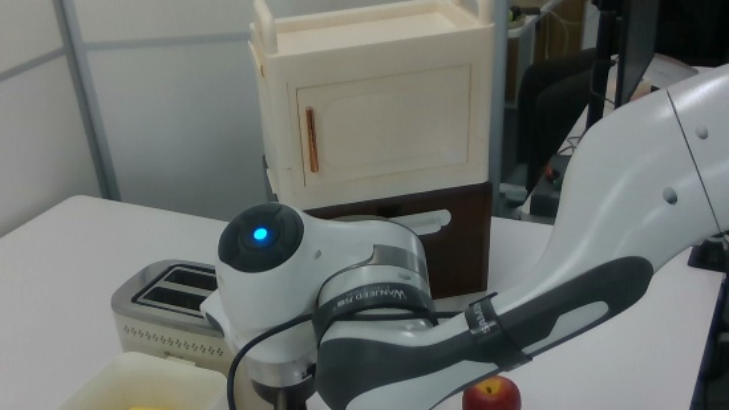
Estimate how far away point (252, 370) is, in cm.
74.1
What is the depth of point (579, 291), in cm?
54.6
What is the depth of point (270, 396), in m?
0.79
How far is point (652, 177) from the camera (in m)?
0.54
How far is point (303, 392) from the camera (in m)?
0.79
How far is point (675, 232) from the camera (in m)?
0.55
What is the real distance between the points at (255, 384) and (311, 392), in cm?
5.5
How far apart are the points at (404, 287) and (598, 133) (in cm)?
17.9
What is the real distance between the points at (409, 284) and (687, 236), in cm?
20.0
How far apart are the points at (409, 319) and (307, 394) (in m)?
0.21
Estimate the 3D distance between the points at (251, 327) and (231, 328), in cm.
5.7
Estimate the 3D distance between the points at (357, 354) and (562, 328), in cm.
14.7
